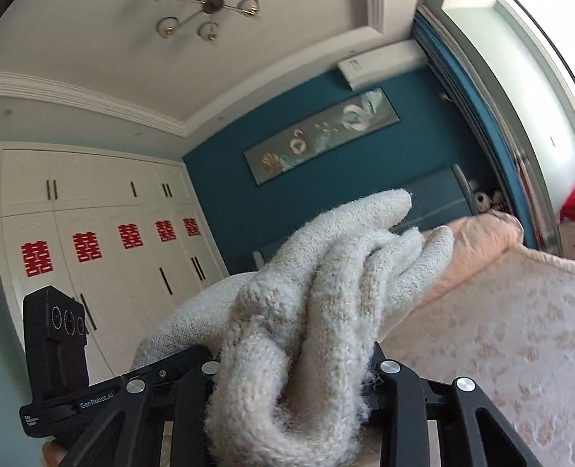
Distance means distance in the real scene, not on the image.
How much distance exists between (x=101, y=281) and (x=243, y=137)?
188.2 cm

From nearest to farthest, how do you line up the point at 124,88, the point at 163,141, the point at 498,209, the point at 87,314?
1. the point at 87,314
2. the point at 124,88
3. the point at 498,209
4. the point at 163,141

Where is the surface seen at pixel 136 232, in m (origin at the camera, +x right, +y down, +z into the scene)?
(-1.148, -0.030, 1.710)

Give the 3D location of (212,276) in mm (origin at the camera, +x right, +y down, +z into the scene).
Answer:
(-710, 396, 2340)

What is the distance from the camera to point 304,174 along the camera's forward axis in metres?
2.30

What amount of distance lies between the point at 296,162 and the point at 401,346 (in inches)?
73.11

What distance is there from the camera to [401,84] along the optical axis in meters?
1.98

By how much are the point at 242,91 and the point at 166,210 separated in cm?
131.0

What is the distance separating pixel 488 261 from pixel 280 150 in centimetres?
196.3

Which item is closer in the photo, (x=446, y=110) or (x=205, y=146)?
(x=446, y=110)

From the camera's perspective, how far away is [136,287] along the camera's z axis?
1.49 metres

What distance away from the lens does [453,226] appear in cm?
140.6

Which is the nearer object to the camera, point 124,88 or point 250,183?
point 124,88

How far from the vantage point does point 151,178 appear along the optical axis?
2.12 meters

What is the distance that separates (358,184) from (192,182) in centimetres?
175.8

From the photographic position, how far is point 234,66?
187.6 cm

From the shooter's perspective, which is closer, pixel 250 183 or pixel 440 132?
pixel 440 132

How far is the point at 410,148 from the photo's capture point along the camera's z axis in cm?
199.1

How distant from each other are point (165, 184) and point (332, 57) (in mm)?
1994

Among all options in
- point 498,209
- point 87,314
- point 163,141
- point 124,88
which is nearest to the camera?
point 87,314

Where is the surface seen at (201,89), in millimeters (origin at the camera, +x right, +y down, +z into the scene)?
(-786, -1323, 1986)

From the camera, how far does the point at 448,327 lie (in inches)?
32.24

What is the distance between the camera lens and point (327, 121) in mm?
2212
